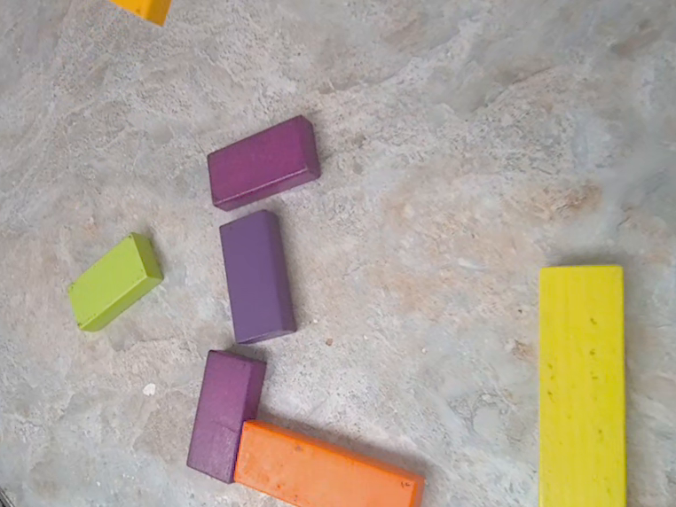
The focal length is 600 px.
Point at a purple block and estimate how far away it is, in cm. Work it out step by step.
Pixel: (260, 165)
Opposite edges: (210, 183), (315, 144)
Apparent span = √((315 - 210)² + (183 - 144)²) = 112 px
Physical span ≈ 6.3 cm
Distance = focal length × physical span / apparent span = 600 × 6.3 / 112 = 33.8 cm
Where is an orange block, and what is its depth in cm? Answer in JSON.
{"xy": [342, 486], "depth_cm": 27.4}
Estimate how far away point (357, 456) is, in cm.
27.4
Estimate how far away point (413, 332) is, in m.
0.28
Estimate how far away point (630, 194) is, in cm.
24.1
